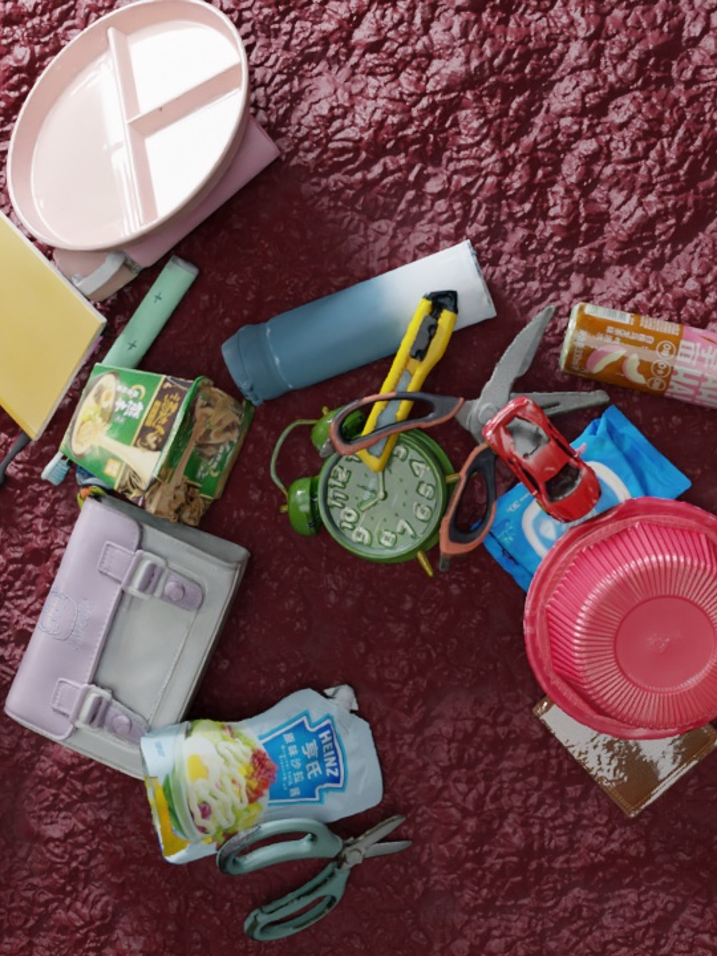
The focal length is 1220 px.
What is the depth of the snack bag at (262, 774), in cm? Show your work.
Edge pixels: (148, 802), (372, 737)
Physical size across the view: about 18.9 cm
Size in pixels = sqrt((372 - 148)^2 + (802 - 737)^2) = 233 px
Depth = focal length * physical size / size in pixels = 1220 * 18.9 / 233 = 99.0 cm
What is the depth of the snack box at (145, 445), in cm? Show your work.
Edge pixels: (79, 402), (232, 468)
Physical size across the view: about 13.5 cm
Size in pixels = sqrt((232 - 79)^2 + (468 - 402)^2) = 167 px
Depth = focal length * physical size / size in pixels = 1220 * 13.5 / 167 = 98.6 cm
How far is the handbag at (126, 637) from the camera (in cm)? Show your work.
Edge pixels: (170, 521), (78, 751)
Physical size across the view: about 20.4 cm
Size in pixels = sqrt((170 - 78)^2 + (751 - 521)^2) = 248 px
Depth = focal length * physical size / size in pixels = 1220 * 20.4 / 248 = 100.4 cm
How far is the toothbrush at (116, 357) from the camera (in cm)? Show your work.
Edge pixels: (186, 261), (44, 479)
Physical size across the view: about 22.0 cm
Size in pixels = sqrt((186 - 44)^2 + (479 - 261)^2) = 260 px
Depth = focal length * physical size / size in pixels = 1220 * 22.0 / 260 = 103.2 cm
